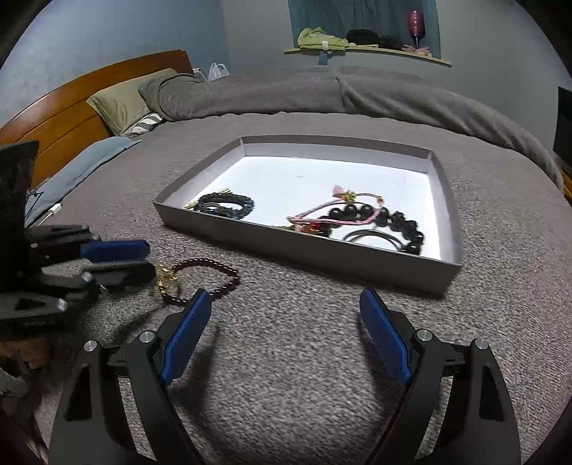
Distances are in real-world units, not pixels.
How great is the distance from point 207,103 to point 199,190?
73.2 cm

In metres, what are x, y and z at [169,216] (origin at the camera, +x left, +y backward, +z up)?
(0.122, -0.213, 0.020)

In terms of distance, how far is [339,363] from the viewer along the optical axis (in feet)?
0.34

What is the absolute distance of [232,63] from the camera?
1.87 meters

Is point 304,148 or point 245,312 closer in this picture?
point 245,312

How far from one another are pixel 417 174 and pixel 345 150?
0.335 ft

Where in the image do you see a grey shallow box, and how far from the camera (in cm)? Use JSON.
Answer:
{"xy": [322, 247], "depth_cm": 14.3}

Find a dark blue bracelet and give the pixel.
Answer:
[229, 206]

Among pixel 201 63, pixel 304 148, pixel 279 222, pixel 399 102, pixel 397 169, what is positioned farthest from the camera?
pixel 201 63

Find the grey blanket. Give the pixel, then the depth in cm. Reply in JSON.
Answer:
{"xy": [286, 358], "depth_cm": 11.2}

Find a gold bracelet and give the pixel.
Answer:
[166, 277]

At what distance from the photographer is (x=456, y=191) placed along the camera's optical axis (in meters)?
0.21

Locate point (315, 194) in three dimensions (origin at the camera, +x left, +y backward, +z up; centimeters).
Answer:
(-3.5, -23.8, 4.5)

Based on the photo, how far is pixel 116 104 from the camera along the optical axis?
0.80 m

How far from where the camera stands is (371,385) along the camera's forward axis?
0.09 metres

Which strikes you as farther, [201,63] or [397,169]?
[201,63]

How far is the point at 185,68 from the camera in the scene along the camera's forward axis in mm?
1293

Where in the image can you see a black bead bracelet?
(393, 222)

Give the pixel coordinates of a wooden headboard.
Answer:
[64, 107]

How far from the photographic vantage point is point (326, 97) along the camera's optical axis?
0.55 meters

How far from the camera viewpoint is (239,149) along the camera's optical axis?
1.102 ft

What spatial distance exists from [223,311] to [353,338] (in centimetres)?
8.7
